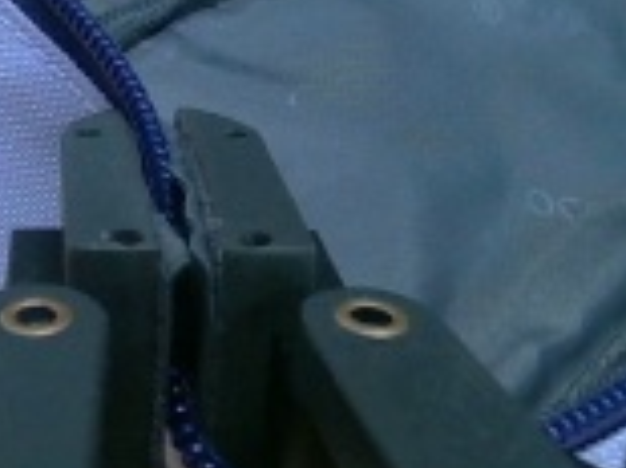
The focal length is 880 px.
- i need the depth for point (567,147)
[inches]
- 6.9 inches
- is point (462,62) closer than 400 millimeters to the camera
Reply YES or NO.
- YES
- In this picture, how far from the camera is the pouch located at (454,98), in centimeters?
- 17.2 centimeters
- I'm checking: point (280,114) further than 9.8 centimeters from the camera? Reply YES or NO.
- YES
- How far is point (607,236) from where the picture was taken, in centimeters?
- 16.6 centimeters
